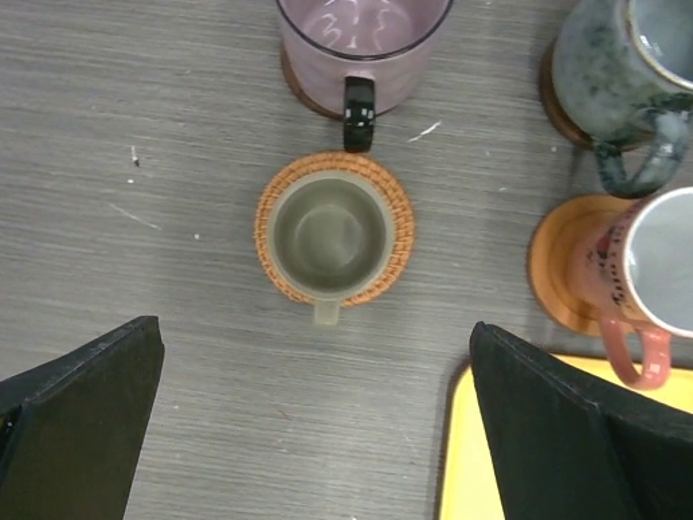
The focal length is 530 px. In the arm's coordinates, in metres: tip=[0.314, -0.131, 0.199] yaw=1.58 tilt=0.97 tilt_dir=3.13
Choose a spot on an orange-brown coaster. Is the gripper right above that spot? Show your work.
Orange-brown coaster: at (578, 215)
Where the gripper would land: (310, 324)
Gap right in the image ≈ 0.166 m
Gap up in the image ≈ 0.068 m
Image right, in the arm's axes = (cos(yaw), sin(yaw)) = (cos(1.58), sin(1.58)) = (-0.009, 1.000)
Image up, in the arm's axes = (-sin(yaw), cos(yaw)) = (-1.000, -0.009)
Move = gap right × image right + gap up × image up = 0.166 × (-0.009, 1.000) + 0.068 × (-1.000, -0.009) = (-0.069, 0.165) m
Goal = tip + move = (0.314, -0.131) + (-0.069, 0.165) = (0.245, 0.034) m
Distance to move = √((-0.069)² + 0.165²) = 0.179 m
Lined up (within 0.02 m)? 0.179 ≥ 0.02, so no
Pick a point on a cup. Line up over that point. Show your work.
Cup: at (365, 10)
Where the gripper would land: (310, 324)
Gap right in the image ≈ 0.034 m
Gap up in the image ≈ 0.203 m
Image right, in the arm's axes = (cos(yaw), sin(yaw)) = (cos(1.58), sin(1.58)) = (-0.009, 1.000)
Image up, in the arm's axes = (-sin(yaw), cos(yaw)) = (-1.000, -0.009)
Move = gap right × image right + gap up × image up = 0.034 × (-0.009, 1.000) + 0.203 × (-1.000, -0.009) = (-0.203, 0.032) m
Goal = tip + move = (0.314, -0.131) + (-0.203, 0.032) = (0.111, -0.099) m
Distance to move = √((-0.203)² + 0.032²) = 0.206 m
Lined up before moving (within 0.02 m)? 0.206 ≥ 0.02, so no
